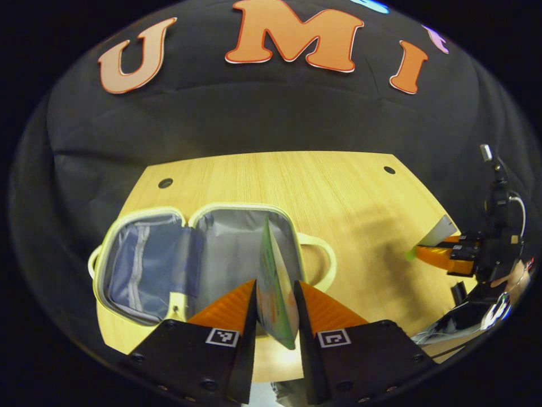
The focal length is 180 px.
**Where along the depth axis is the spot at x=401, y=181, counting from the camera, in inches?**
I'd say 23.2 in.

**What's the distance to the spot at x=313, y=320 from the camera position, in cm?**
Roughly 8.1 cm.

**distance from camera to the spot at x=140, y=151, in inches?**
21.6 in from the camera.

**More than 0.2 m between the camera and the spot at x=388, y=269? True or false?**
true

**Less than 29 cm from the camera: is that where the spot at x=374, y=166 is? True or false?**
false

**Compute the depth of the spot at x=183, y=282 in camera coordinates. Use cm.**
It's roughly 26.9 cm from the lens.

